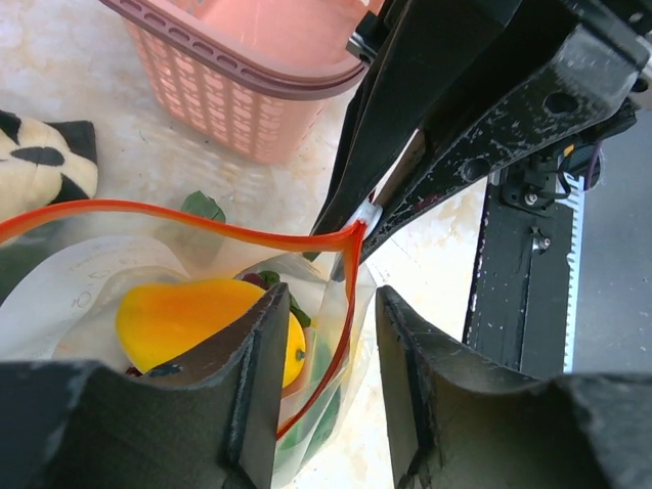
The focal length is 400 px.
closer to camera: the surface at 395,222 or the surface at 181,295? Tell me briefly.
The surface at 395,222 is nearer.
Does the camera see the surface at 618,418 at a greater distance than the surface at 267,363?
no
Give the depth of the surface at 133,339 relative to the camera. Tell me briefly.
Roughly 227 millimetres.
Is the distance from the camera to the surface at 561,183 smaller than the distance from the camera to the surface at 362,216?
no
Based on this photo, what's the distance between the surface at 267,363 and the surface at 561,183? Tell me briefly.
approx 492 millimetres
